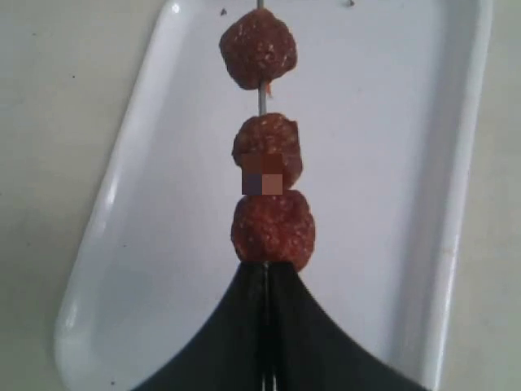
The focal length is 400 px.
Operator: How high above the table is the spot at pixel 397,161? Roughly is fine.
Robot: 0 cm
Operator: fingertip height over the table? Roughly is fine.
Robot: 7 cm
